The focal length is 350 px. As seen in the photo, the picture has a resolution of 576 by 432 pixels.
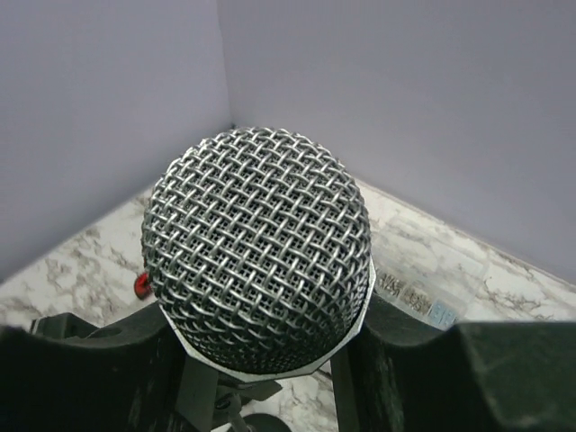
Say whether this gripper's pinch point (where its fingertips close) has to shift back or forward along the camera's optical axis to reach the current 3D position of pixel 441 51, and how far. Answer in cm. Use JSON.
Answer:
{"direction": "forward", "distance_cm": 41.8}

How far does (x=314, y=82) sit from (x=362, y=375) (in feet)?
2.49

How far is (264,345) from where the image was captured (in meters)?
0.07

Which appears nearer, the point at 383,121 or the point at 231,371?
the point at 231,371

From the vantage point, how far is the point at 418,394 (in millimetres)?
51

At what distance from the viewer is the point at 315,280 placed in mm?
74

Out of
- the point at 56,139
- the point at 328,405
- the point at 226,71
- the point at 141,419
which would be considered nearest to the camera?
the point at 141,419

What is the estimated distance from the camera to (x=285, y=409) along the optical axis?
1.661ft

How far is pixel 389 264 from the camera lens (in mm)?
676

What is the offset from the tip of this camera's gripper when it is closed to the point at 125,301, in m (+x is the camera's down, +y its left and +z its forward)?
(0.128, 0.283, 0.467)

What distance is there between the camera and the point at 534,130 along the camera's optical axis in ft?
1.81

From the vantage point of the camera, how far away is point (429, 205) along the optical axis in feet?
2.51

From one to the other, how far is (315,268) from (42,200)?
76.3cm

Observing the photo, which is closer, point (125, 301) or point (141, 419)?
point (141, 419)

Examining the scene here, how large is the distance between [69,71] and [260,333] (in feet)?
2.33

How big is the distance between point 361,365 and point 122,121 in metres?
0.79

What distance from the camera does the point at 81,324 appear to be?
0.21m

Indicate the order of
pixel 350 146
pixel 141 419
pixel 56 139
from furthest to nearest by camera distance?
pixel 350 146 → pixel 56 139 → pixel 141 419

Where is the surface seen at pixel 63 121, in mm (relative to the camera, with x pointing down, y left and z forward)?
(-176, 412, 635)

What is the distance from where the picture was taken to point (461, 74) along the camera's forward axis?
1.865 feet

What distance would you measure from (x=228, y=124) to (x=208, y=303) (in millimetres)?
991

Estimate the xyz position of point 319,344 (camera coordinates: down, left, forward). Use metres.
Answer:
(0.028, -0.006, 0.079)

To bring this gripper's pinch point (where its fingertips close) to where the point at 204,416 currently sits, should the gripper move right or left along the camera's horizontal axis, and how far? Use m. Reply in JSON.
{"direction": "left", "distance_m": 0.020}

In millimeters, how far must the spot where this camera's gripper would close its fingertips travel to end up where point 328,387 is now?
450

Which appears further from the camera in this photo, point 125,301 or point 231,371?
point 125,301

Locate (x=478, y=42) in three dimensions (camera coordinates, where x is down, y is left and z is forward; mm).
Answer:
(-265, -284, 528)

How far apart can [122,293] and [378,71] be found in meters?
0.62
